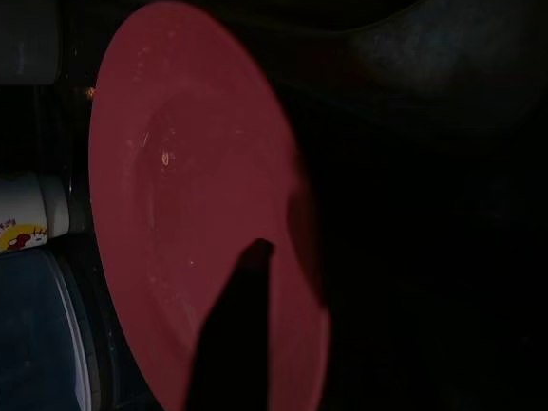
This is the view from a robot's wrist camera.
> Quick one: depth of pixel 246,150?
Around 13.5cm
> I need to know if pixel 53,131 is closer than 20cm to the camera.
No
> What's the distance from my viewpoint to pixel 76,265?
Around 47.0cm
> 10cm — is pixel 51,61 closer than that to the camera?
No
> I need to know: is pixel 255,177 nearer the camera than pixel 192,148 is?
Yes
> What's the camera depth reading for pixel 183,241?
Around 18.9cm
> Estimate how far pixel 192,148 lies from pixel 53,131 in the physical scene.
Around 35.5cm
